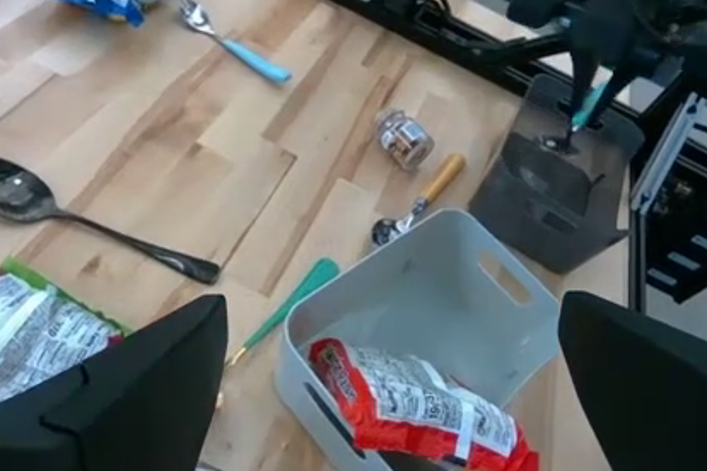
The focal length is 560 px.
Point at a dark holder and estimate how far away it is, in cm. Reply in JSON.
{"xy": [547, 202], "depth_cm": 49.9}
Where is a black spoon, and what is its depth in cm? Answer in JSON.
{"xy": [11, 193], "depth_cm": 39.9}
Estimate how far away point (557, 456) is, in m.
0.429
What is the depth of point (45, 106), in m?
0.482
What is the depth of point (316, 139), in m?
0.559
